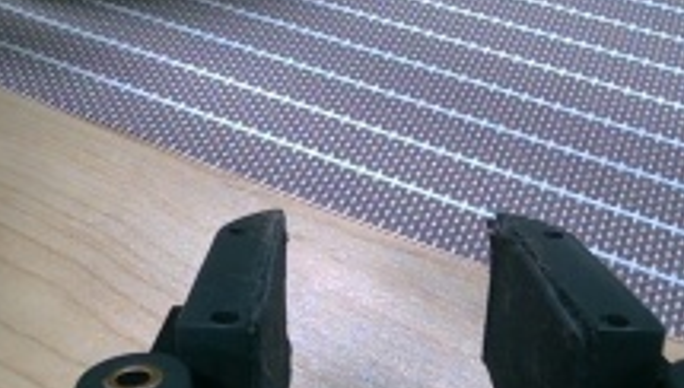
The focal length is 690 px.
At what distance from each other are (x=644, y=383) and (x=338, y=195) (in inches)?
3.45

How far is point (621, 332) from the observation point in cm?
6.8

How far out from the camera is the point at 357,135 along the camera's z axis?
6.33 inches

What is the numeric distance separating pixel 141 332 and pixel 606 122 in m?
0.11

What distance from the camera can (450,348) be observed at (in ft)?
0.41

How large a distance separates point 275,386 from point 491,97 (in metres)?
0.11

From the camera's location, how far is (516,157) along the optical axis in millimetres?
157

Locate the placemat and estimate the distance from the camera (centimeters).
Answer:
[650, 74], 17.5 centimeters

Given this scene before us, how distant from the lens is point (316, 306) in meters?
0.13

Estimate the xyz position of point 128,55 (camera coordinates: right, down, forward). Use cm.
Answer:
(-5.4, -3.5, 17.9)

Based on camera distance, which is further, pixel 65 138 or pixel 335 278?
pixel 65 138

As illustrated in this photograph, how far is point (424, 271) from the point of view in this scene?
13.7cm

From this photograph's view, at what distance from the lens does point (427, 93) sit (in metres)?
0.17

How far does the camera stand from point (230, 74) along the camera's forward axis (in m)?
0.17

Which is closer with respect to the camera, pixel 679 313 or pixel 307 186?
pixel 679 313

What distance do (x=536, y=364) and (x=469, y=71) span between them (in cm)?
10.7

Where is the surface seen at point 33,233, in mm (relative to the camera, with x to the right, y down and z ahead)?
(-64, 8, 142)

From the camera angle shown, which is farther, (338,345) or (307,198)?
(307,198)
